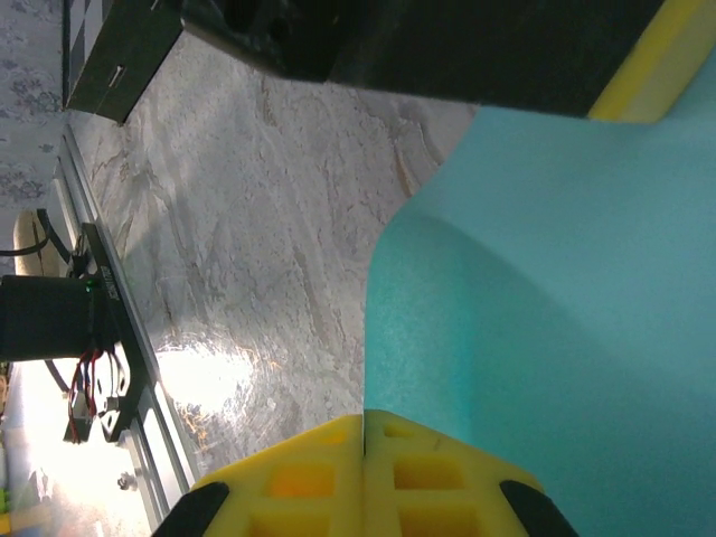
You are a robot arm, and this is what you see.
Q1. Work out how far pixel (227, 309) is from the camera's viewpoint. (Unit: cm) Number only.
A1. 21.2

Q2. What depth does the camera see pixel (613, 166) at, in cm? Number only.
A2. 9.3

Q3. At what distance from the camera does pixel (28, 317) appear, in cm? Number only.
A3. 29.6

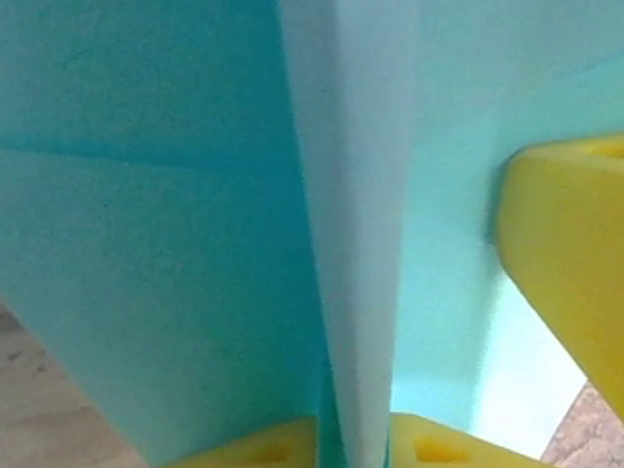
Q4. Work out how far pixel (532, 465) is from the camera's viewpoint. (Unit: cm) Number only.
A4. 7.6

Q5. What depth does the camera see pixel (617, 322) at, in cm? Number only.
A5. 7.8

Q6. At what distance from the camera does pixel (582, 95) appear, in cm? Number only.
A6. 8.9

